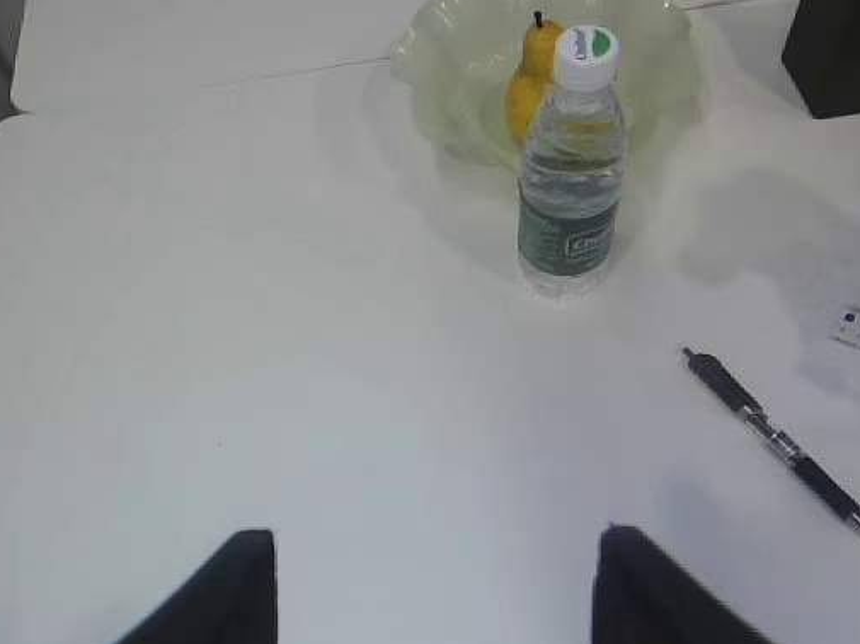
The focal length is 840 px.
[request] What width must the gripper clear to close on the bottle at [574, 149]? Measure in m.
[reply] 0.055 m
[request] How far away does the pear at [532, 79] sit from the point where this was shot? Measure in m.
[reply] 0.581 m
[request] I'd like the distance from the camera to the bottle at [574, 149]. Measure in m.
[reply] 0.452 m
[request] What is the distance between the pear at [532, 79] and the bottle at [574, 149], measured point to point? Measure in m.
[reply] 0.153 m
